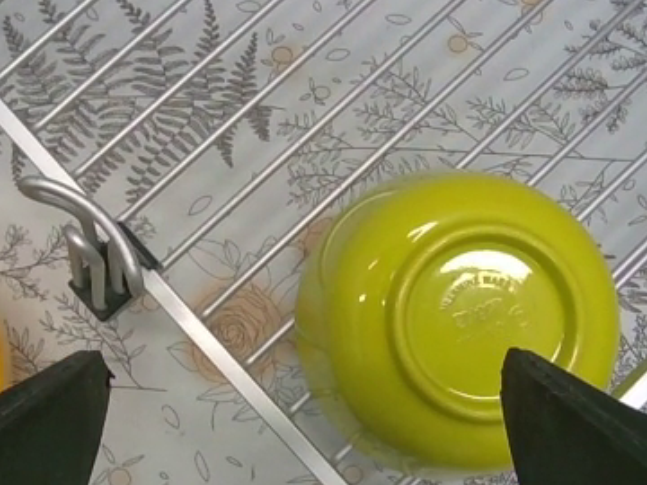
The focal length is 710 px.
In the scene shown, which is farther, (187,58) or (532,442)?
(187,58)

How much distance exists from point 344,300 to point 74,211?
0.082 m

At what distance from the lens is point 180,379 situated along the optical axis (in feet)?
0.968

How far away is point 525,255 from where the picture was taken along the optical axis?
8.39 inches

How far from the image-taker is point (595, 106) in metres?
0.319

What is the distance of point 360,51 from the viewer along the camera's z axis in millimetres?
317

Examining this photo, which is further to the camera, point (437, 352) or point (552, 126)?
point (552, 126)

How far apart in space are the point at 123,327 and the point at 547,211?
0.178 m

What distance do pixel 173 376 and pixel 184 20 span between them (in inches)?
6.14

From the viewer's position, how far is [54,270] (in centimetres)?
29.9

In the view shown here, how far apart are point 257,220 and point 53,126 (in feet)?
0.322

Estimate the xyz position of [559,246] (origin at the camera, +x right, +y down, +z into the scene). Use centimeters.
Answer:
(7.1, 0.2, 21.4)

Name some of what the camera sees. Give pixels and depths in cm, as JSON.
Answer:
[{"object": "lime green bowl", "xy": [462, 320], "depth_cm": 20.8}]

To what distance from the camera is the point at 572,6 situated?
1.064ft

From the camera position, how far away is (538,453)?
125 millimetres

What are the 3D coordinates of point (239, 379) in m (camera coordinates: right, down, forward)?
(-0.027, 0.045, 0.229)

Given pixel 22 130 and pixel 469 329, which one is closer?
pixel 469 329

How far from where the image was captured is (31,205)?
0.990ft
